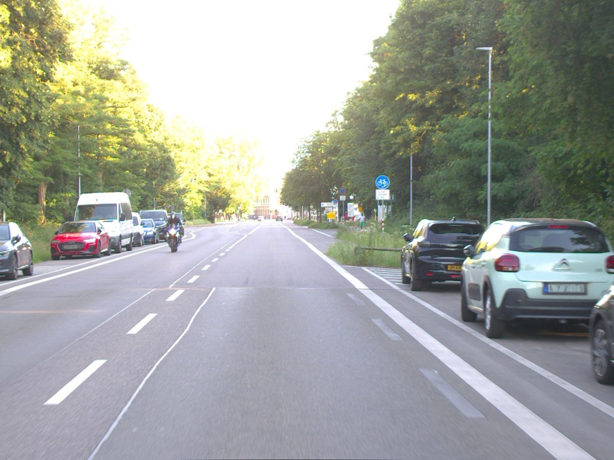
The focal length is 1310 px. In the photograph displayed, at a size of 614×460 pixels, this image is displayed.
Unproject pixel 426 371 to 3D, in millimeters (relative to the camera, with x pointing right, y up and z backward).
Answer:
(1158, -1357, -12715)

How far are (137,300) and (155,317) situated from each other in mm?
3999

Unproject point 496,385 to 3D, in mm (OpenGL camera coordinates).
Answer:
(1685, -1381, -11743)

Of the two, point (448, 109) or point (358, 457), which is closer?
point (358, 457)

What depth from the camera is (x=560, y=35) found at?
24567mm

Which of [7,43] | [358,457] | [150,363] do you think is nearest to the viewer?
[358,457]

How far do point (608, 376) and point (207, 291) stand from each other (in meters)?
13.6

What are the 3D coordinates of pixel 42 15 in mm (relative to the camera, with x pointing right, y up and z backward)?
(-11194, 9056, -55523)

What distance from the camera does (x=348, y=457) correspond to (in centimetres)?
830

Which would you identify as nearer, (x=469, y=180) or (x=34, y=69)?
(x=34, y=69)

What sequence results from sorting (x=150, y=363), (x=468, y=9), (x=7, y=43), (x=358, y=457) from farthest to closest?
1. (x=468, y=9)
2. (x=7, y=43)
3. (x=150, y=363)
4. (x=358, y=457)

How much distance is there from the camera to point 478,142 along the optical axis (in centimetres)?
6316

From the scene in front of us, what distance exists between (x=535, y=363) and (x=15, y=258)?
20.5 metres

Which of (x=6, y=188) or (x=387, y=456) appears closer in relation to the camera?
(x=387, y=456)

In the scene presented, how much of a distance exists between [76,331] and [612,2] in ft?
39.0

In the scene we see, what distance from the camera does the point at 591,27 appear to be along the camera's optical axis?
25721 mm

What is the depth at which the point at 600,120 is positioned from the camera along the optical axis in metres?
26.0

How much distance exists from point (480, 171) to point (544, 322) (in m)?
50.4

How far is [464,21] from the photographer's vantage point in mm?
69740

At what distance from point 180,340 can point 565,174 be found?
33260 millimetres

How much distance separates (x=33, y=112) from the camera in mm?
55201

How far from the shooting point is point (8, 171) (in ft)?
186

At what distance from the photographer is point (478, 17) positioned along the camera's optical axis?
66229 mm
